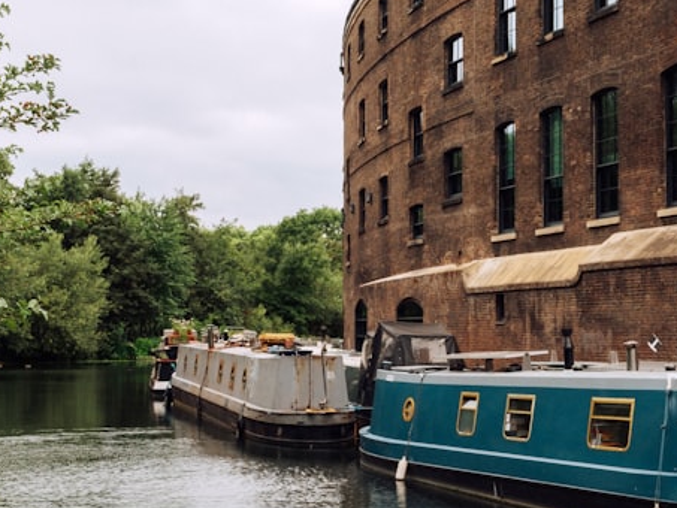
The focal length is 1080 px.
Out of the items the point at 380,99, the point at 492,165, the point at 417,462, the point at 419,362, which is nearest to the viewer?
the point at 417,462

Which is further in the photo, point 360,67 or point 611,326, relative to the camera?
point 360,67

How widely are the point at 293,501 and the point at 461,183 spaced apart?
45.3 ft

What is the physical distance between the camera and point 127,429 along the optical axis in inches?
1106

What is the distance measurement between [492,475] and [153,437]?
12.6 m

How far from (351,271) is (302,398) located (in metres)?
14.7

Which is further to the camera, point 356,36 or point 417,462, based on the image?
point 356,36

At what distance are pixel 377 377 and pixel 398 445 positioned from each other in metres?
1.88

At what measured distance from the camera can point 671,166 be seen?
2069 cm

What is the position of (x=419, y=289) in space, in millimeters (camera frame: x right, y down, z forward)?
(2176, 955, 28989)

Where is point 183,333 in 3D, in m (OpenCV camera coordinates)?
(-6.14, 3.17, 42.53)

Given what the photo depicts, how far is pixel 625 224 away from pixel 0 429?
639 inches

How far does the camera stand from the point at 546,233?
23.9 metres

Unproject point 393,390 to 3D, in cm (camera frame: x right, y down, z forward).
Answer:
(100, 247, 1933)

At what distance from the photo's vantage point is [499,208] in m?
26.3

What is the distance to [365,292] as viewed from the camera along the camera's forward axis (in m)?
34.2

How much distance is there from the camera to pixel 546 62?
24.3 metres

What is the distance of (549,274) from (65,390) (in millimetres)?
24759

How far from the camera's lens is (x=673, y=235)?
1939 centimetres

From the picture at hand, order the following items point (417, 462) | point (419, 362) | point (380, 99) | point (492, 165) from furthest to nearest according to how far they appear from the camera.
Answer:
point (380, 99), point (492, 165), point (419, 362), point (417, 462)

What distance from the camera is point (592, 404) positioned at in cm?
1431

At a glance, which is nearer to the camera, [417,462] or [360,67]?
[417,462]

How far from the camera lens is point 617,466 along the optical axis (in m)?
13.6
